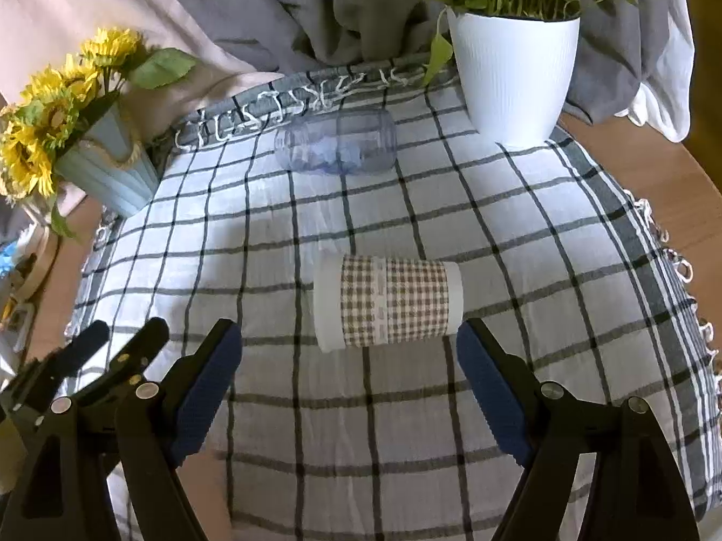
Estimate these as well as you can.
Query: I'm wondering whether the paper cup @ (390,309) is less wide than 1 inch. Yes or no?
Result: no
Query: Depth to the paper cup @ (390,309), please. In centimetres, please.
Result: 20 centimetres
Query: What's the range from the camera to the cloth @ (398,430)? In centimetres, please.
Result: 20 centimetres
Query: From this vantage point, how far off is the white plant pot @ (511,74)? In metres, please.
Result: 0.25 metres
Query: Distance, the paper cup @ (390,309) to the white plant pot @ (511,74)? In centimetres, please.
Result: 24 centimetres
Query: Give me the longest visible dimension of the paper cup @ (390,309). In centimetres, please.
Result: 9 centimetres
